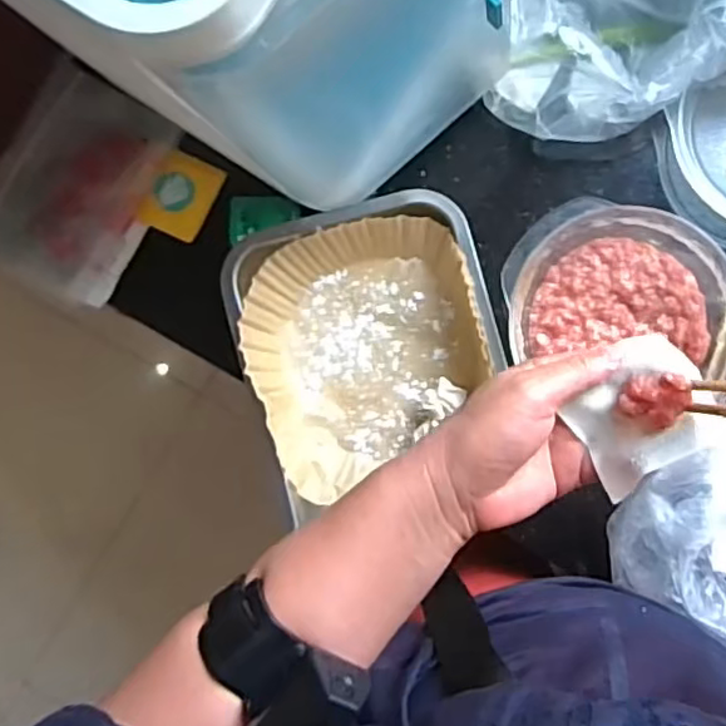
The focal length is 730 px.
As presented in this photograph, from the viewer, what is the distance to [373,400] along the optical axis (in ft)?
1.916

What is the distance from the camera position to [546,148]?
589mm

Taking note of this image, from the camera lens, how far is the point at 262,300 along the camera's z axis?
22.79 inches

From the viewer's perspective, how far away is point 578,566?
1.897ft

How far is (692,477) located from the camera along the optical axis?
452 mm

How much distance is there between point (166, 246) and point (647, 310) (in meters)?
0.382

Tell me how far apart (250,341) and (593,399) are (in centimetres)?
27.7

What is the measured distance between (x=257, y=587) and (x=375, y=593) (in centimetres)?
5.6

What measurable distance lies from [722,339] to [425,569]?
0.299 metres

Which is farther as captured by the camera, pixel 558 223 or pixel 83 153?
pixel 83 153

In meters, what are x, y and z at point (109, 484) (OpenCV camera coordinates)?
(-0.424, 0.214, 1.468)

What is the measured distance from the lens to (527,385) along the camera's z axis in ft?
1.139

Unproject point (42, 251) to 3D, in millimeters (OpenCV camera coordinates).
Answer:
(-230, -88, 623)

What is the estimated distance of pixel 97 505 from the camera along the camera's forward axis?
146.6cm

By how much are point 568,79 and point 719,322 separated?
0.755 feet

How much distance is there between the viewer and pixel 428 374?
22.68 inches

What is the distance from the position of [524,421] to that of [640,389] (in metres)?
0.064

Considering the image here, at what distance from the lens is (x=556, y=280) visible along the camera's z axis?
53.2 centimetres

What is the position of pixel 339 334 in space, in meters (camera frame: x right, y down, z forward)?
(-0.009, -0.025, 0.592)
